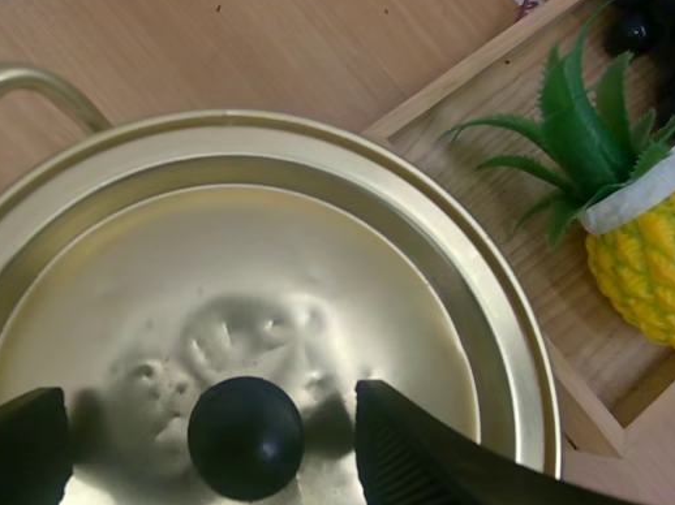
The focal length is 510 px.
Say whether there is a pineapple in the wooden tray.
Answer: Yes, there is.
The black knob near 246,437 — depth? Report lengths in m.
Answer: 0.101m.
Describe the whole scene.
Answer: A gold-coloured metal lid with a dark round knob sits on a pot with a looped handle, with the dark gripper fingers on either side of the knob. To the right, a wooden tray holds a yellow pineapple with green leaves and some shiny dark round items. Everything rests on a light wooden surface.
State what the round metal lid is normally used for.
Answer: It is normally used to cover a pot while cooking.
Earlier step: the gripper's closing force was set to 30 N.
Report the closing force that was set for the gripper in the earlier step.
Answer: The gripper's closing force was set to 30 N.
